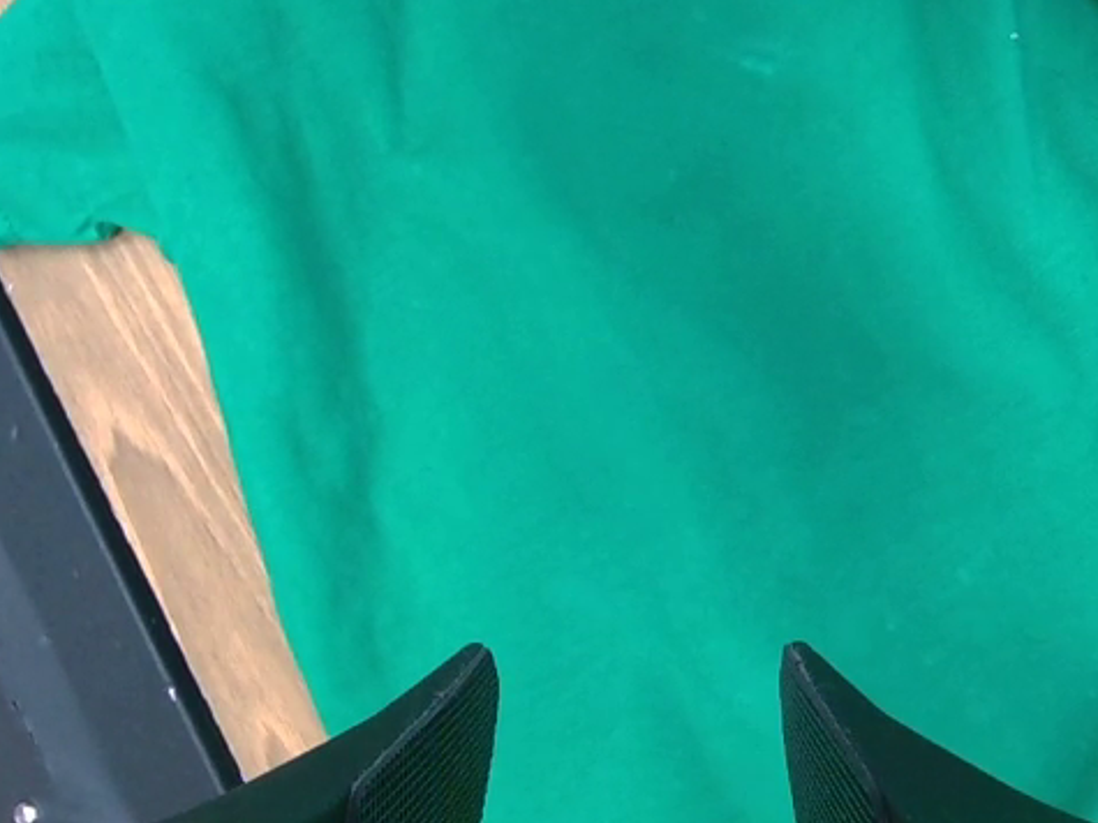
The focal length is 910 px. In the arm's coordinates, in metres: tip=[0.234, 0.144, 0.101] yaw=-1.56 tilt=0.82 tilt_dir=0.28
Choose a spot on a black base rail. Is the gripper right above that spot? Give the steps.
Black base rail: pixel (17, 680)
Going straight down, the gripper lands at: (739, 592)
Gap right in the image ≈ -0.254 m
Gap up in the image ≈ -0.038 m
Image right, in the arm's axes = (cos(yaw), sin(yaw)) = (cos(-1.56), sin(-1.56)) = (0.011, -1.000)
Image up, in the arm's axes = (-sin(yaw), cos(yaw)) = (1.000, 0.011)
Move = gap right × image right + gap up × image up = -0.254 × (0.011, -1.000) + (-0.038) × (1.000, 0.011) = (-0.041, 0.254) m
Goal = tip + move = (0.234, 0.144) + (-0.041, 0.254) = (0.193, 0.398) m
Distance to move = √((-0.041)² + 0.254²) = 0.257 m
Lined up (within 0.02 m)? 0.257 ≥ 0.02, so no
